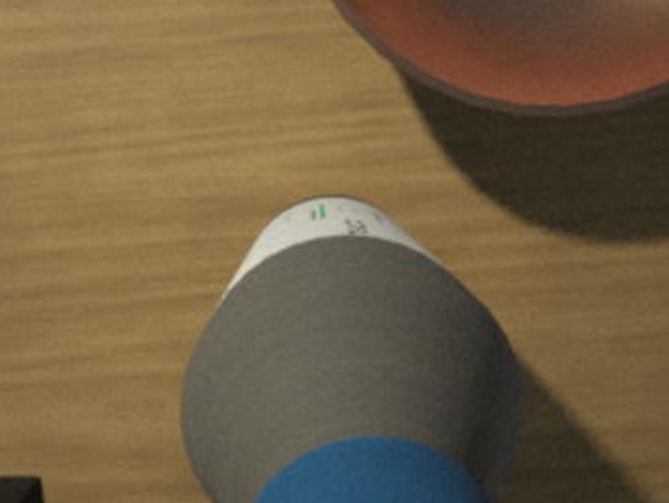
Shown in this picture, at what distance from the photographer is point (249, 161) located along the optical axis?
0.188 meters

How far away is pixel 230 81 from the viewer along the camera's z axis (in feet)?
0.600

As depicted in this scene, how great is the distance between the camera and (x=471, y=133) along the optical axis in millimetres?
190

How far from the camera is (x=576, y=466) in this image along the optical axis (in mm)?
215

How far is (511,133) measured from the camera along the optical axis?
19.0cm

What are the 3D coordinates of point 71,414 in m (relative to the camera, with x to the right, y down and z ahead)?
(-0.099, 0.061, 0.203)

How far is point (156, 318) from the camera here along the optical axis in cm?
19.7

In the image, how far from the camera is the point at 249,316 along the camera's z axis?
3.32 inches

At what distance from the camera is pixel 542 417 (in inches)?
8.29

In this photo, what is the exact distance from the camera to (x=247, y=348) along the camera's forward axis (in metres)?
0.080
